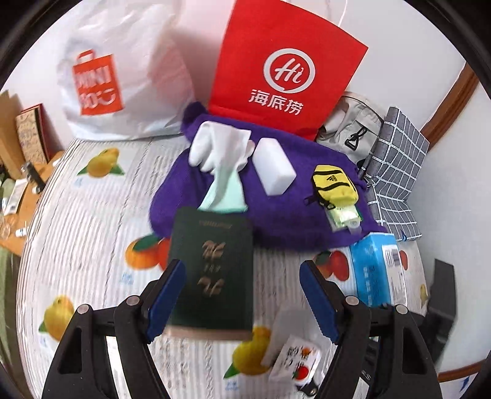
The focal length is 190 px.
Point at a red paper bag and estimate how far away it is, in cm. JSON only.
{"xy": [287, 64], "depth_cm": 22.2}
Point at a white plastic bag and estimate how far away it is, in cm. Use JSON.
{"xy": [125, 83], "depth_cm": 15.9}
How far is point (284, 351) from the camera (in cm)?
17.7
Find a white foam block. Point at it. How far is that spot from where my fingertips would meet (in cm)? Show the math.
Where the fingertips would meet: pixel (242, 262), depth: about 13.1 cm
White foam block: pixel (276, 173), depth: about 25.6 cm
Ahead = object depth - fingertip depth = 25.6 - 13.1 = 12.5 cm
Right of the fingertips: about 4.8 cm
Down from the fingertips: about -9.0 cm
Straight-line distance = sqrt(ahead^2 + right^2 + down^2) = sqrt(12.5^2 + 4.8^2 + (-9.0)^2) = 16.1 cm
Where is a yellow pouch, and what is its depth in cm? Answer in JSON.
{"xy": [334, 190], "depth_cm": 27.7}
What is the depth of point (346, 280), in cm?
25.9
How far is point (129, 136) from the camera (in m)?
0.25
